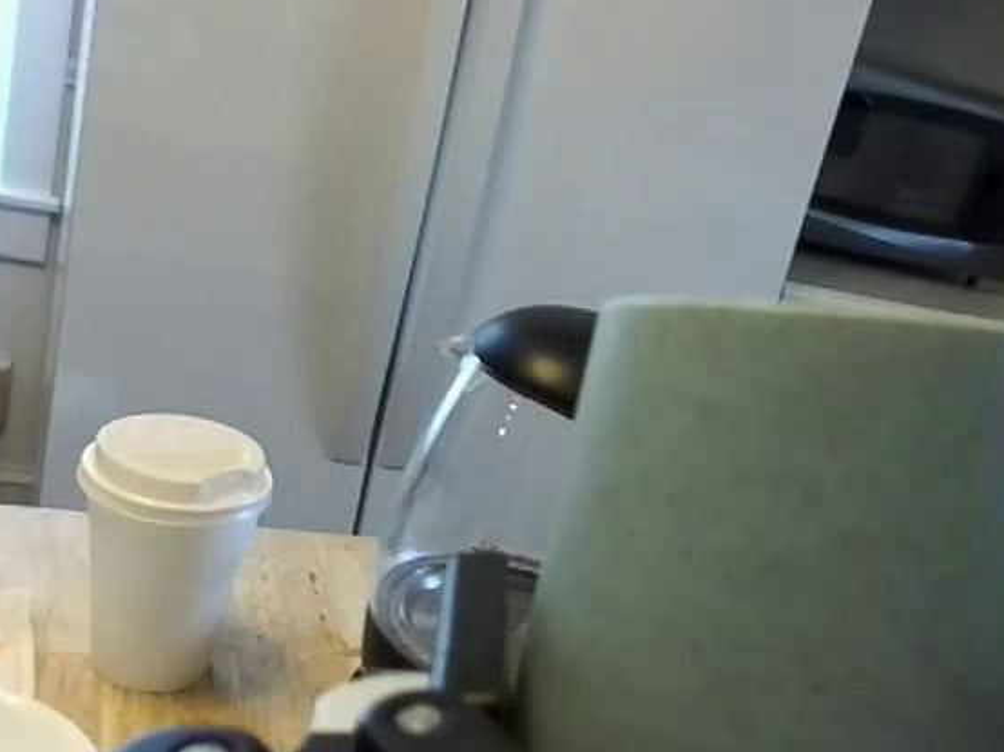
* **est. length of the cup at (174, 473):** 13.6 centimetres.
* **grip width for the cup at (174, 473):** 7.1 centimetres.
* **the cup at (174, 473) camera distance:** 62.0 centimetres.
